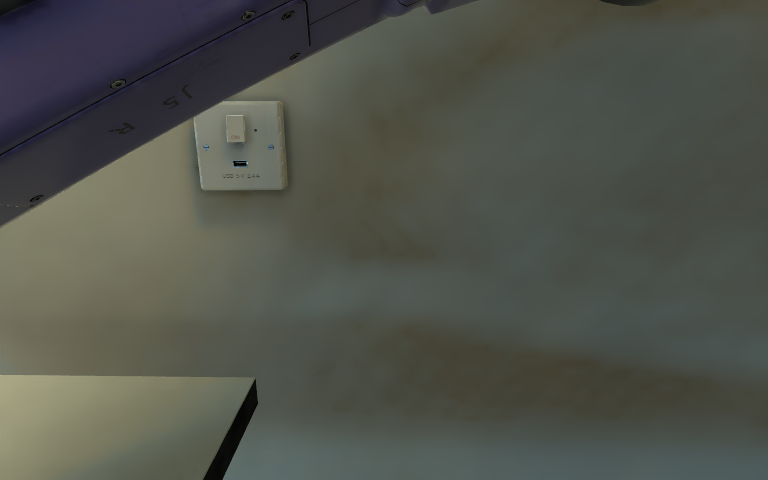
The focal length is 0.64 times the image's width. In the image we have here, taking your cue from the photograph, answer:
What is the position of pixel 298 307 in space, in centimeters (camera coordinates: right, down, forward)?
(-9.4, 7.4, 54.8)

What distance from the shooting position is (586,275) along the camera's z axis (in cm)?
52.6

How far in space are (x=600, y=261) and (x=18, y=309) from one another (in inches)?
25.32

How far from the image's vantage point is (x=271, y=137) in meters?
0.481

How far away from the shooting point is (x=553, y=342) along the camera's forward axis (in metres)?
0.549

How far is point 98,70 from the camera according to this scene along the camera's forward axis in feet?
0.404

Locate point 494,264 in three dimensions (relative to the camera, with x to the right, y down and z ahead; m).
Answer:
(0.117, 0.026, 0.526)

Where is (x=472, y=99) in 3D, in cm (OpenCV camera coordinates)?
(8.5, -13.6, 48.0)

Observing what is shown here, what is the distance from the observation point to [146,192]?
517mm

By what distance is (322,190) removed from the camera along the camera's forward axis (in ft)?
1.674

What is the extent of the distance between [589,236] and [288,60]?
42.4 centimetres

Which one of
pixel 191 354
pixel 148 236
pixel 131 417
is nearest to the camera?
pixel 131 417

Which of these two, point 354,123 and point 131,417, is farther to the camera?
point 354,123

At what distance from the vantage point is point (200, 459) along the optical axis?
0.325 metres

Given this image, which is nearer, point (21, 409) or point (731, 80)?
point (21, 409)

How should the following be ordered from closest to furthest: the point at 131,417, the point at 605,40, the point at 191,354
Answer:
the point at 131,417
the point at 605,40
the point at 191,354

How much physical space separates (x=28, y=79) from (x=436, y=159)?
0.403 m

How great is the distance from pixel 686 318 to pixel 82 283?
660mm

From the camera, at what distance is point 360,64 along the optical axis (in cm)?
47.4

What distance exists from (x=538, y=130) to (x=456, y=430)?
1.155ft

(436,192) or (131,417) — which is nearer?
(131,417)

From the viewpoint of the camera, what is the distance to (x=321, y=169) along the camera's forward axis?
504mm

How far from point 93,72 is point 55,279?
0.523 meters
